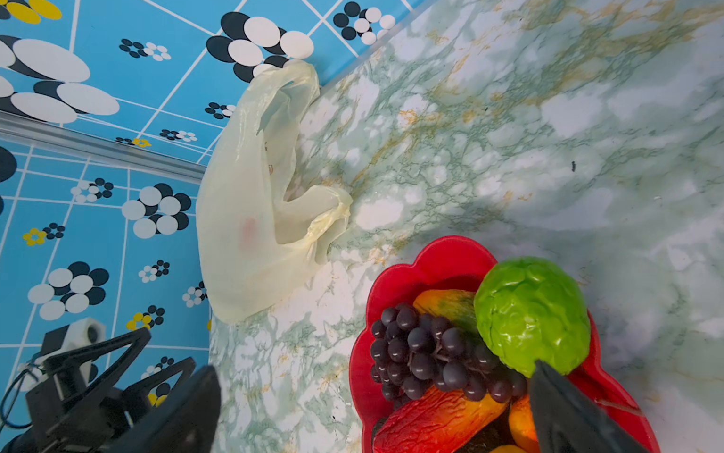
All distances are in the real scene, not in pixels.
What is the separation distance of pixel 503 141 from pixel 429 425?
250 millimetres

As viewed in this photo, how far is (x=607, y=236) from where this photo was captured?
245 millimetres

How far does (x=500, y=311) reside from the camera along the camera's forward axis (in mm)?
197

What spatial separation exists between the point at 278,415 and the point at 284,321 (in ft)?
0.437

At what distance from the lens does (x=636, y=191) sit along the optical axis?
0.234 meters

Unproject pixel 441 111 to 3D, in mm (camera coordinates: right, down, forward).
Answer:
(99, -132, 372)

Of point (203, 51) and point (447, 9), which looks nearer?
point (447, 9)

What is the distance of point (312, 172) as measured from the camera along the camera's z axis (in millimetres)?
556

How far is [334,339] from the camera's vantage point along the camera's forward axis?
0.459m

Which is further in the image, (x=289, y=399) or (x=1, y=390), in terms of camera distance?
(x=1, y=390)

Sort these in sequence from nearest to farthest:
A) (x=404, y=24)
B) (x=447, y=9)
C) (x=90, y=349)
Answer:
1. (x=90, y=349)
2. (x=447, y=9)
3. (x=404, y=24)

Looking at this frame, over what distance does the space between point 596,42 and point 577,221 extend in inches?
5.95

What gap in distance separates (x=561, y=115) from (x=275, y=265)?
15.59 inches

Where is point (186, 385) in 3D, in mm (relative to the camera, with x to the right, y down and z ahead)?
(-44, 37, 84)

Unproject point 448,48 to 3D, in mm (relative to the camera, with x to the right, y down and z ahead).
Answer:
(109, -210, 378)

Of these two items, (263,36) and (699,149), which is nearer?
(699,149)

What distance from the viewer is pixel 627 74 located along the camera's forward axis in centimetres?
24.5

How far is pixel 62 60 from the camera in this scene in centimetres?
53.1

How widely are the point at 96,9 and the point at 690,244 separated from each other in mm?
723

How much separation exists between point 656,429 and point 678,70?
24.2 centimetres

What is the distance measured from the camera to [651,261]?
0.224m

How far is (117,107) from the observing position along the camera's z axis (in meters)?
0.645

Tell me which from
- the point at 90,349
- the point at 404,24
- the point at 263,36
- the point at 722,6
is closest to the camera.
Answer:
the point at 722,6
